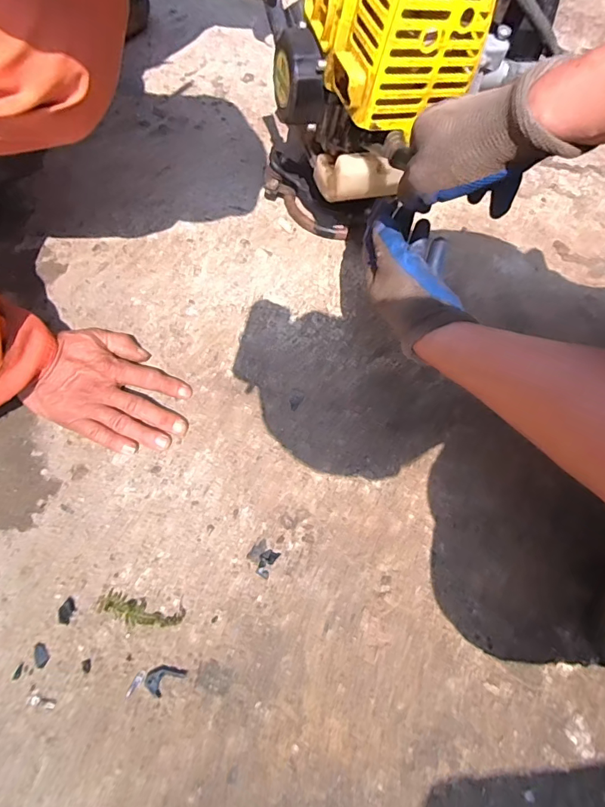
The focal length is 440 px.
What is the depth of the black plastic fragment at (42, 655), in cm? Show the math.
Edge pixels: (39, 642), (43, 667)
Physical span ~ 2.3 cm
Apparent span = sqrt((43 - 39)**2 + (667 - 642)**2) = 25 px
Depth = focal length * physical span / apparent span = 440 * 2.3 / 25 = 40.5 cm
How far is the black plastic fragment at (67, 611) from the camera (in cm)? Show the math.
Edge pixels: (73, 598), (59, 623)
Physical span ~ 2.6 cm
Apparent span = sqrt((73 - 59)**2 + (623 - 598)**2) = 29 px
Depth = focal length * physical span / apparent span = 440 * 2.6 / 29 = 39.4 cm
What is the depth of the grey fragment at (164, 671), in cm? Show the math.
Edge pixels: (153, 696), (185, 669)
Physical span ~ 3.8 cm
Apparent span = sqrt((185 - 153)**2 + (696 - 669)**2) = 42 px
Depth = focal length * physical span / apparent span = 440 * 3.8 / 42 = 39.8 cm
